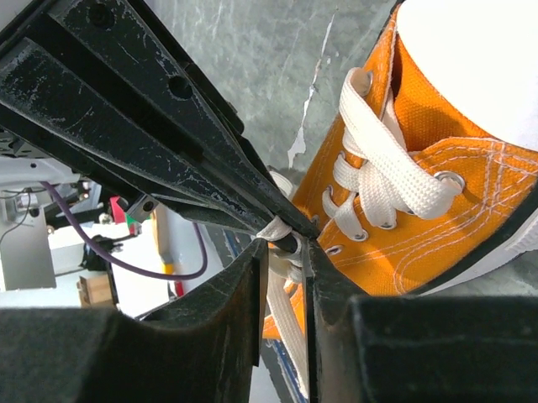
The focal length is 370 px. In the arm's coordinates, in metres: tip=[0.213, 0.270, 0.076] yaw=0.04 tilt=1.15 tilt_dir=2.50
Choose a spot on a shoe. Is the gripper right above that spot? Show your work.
Shoe: pixel (480, 140)
Where the gripper would land: (286, 245)
Error right in the picture ~ 0.064 m
Error up in the picture ~ 0.046 m
Picture right, in the arm's axes = (cos(yaw), sin(yaw)) = (cos(0.04), sin(0.04)) = (0.999, 0.040)
Picture up, in the arm's axes = (-sin(yaw), cos(yaw)) = (-0.040, 0.999)
Move = error right * picture right + error up * picture up = 0.064 * (0.999, 0.040) + 0.046 * (-0.040, 0.999) = (0.062, 0.049) m
Target = tip + move = (0.213, 0.270) + (0.062, 0.049) = (0.275, 0.319) m
Distance to move = sqrt(0.062**2 + 0.049**2) = 0.079 m
Lined up (within 0.02 m)? 0.079 >= 0.02, so no
